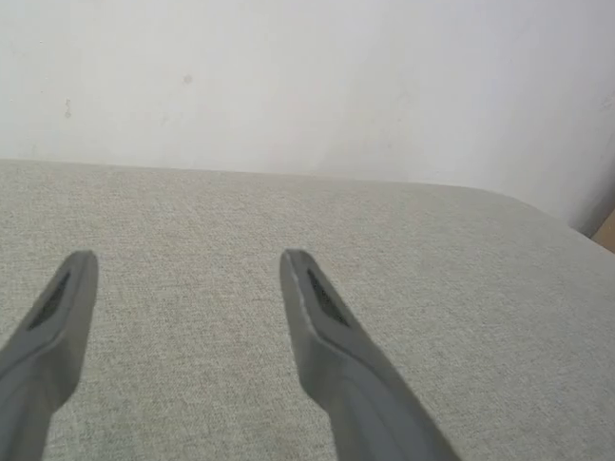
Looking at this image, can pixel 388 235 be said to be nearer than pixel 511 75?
Yes

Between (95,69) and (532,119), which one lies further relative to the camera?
(532,119)

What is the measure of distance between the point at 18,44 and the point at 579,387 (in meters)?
0.473

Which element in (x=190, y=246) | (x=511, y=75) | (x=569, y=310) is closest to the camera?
(x=190, y=246)

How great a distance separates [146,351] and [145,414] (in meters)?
0.033

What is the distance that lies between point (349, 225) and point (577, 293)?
0.172 meters

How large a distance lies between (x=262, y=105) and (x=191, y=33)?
12.3 cm

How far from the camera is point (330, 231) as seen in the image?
14.25 inches

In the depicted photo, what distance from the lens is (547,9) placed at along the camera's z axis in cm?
66.1

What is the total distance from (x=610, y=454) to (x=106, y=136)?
44.8 cm

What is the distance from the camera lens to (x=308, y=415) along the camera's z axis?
0.214 metres

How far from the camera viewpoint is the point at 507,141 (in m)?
0.789

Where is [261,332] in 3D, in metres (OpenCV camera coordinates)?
(-0.024, 0.053, 0.247)

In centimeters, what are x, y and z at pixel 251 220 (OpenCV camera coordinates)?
(-4.1, -0.7, 34.3)

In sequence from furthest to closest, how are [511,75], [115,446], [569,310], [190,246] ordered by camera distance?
[511,75], [569,310], [190,246], [115,446]

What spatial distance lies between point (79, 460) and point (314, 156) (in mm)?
495

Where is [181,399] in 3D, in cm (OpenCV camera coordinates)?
(-5.4, 7.2, 19.8)

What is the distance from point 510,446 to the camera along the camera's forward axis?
9.46 inches

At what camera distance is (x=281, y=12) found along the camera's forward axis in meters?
0.472

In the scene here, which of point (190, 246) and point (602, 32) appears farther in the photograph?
point (602, 32)

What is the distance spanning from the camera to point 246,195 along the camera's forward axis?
0.380 meters

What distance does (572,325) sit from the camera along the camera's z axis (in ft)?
1.158

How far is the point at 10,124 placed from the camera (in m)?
0.396
